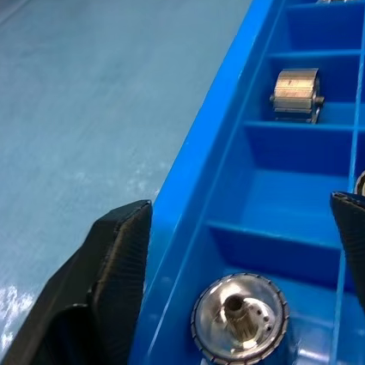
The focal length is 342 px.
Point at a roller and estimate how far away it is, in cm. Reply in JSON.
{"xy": [239, 323], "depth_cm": 12.3}
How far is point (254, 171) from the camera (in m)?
0.20
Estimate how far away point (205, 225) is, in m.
0.15
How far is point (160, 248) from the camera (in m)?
0.13
